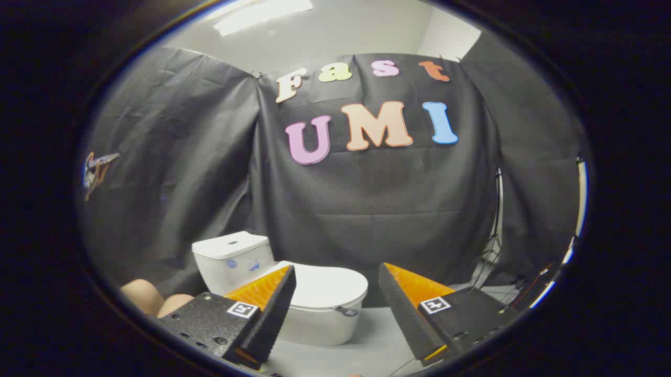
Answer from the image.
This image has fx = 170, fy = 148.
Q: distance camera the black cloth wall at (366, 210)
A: About 33.0 in from the camera.
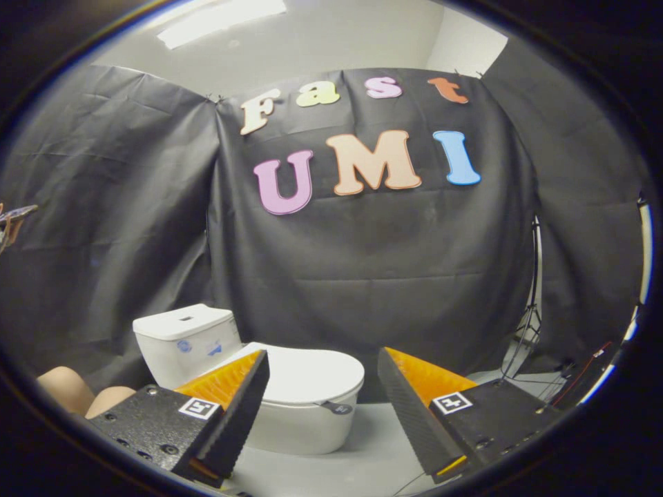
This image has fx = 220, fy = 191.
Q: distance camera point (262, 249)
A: About 36.5 in from the camera.
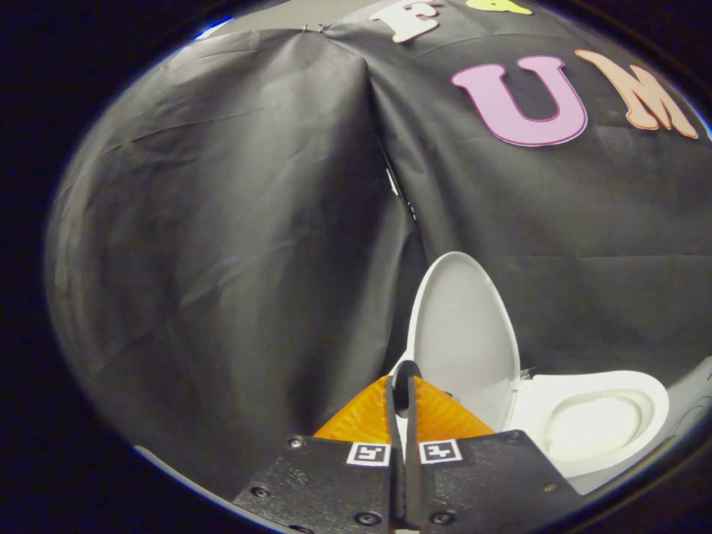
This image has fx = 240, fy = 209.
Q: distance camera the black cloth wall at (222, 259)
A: About 13.9 in from the camera.
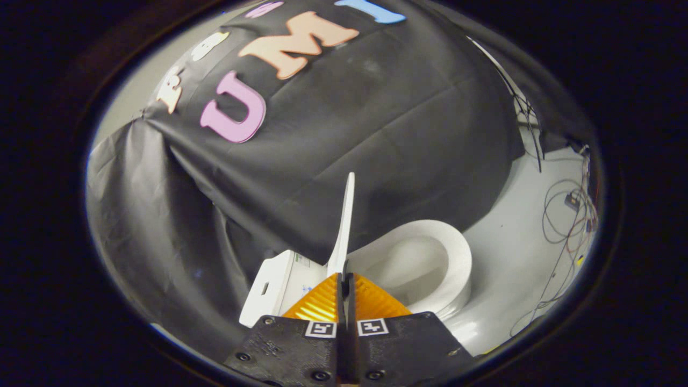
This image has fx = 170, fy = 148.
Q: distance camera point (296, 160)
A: About 20.9 in from the camera.
